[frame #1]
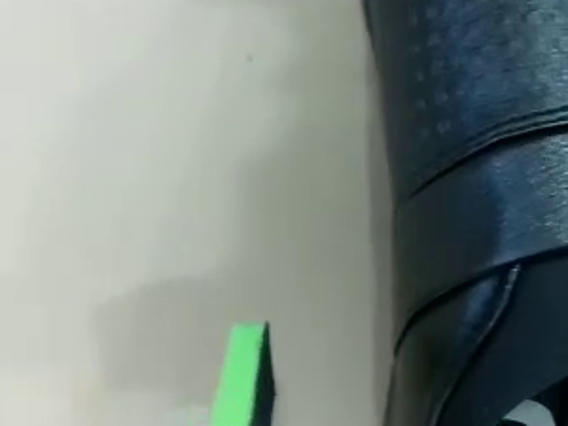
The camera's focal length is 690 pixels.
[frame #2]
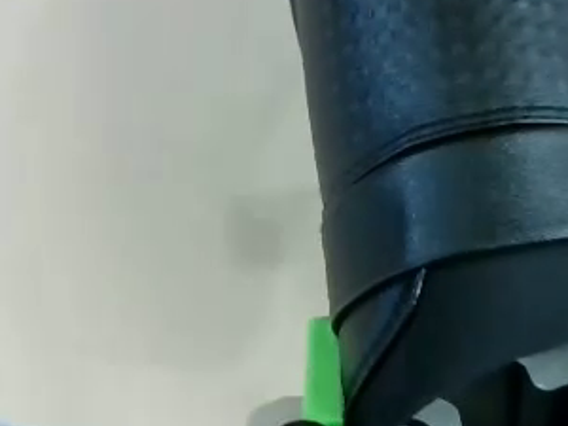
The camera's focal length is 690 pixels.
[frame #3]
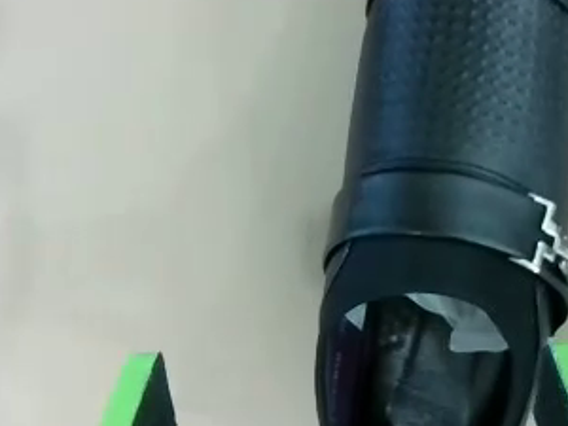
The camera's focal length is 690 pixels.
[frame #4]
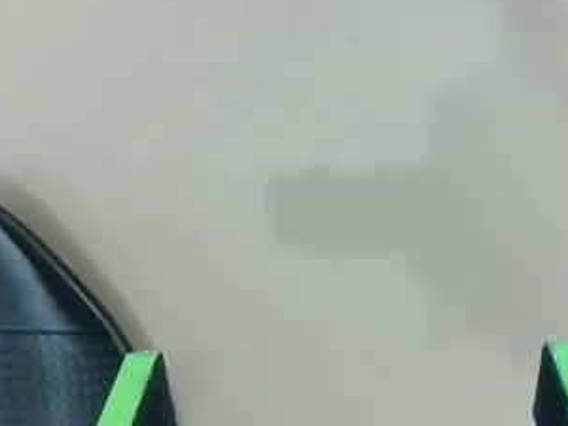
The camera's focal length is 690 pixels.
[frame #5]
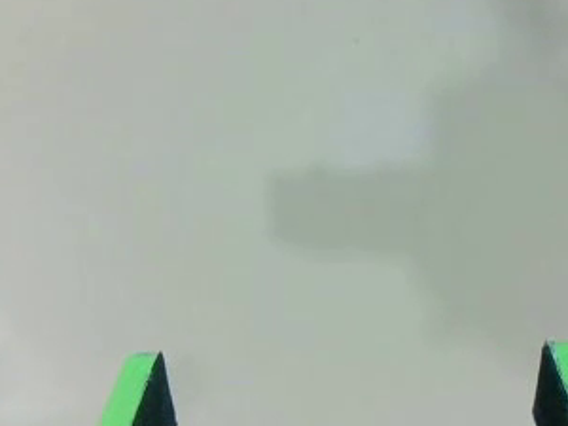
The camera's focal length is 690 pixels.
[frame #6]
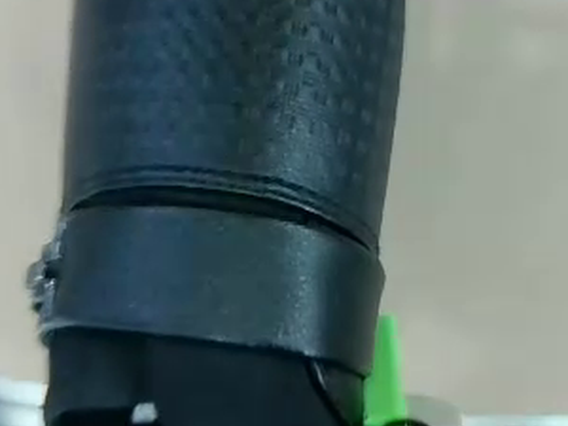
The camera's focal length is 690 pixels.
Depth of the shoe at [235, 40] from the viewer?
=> Roughly 11.3 cm.
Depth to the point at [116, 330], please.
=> About 11.0 cm from the camera.
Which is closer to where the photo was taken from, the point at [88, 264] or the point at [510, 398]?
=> Pretty sure it's the point at [88, 264].
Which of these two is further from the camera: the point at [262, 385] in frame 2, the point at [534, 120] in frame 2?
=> The point at [262, 385] in frame 2, I'd say.
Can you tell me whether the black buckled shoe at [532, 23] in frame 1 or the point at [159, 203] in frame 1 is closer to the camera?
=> Looks like the black buckled shoe at [532, 23] in frame 1.
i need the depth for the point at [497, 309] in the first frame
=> The camera is 11.3 cm from the point at [497, 309] in the first frame.
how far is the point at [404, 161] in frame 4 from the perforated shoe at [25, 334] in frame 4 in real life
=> Best guess: 18.1 cm.
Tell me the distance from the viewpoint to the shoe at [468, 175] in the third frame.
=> 20.5 cm or so.
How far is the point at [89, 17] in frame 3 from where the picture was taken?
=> Its depth is about 31.3 cm.
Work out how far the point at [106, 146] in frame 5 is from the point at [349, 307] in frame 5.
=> I get 13.0 cm.
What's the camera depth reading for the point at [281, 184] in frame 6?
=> About 11.2 cm from the camera.
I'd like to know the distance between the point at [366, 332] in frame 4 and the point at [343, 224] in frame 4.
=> It's about 5.0 cm.
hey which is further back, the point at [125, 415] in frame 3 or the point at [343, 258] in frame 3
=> Farther: the point at [343, 258] in frame 3
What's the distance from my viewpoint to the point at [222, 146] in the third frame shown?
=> 30.6 cm or so.
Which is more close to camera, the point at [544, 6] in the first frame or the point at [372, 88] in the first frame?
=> The point at [544, 6] in the first frame is closer.
